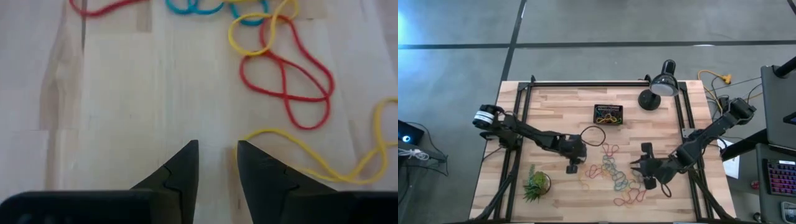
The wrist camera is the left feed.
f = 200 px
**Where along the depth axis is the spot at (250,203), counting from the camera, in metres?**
0.087 metres

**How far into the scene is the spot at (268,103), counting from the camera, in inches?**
5.3 inches

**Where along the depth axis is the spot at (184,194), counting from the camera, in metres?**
0.060 metres

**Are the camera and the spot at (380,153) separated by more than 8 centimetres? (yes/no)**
Yes

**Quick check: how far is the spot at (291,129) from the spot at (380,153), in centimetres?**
6.4 centimetres

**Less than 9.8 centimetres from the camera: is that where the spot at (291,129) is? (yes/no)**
No

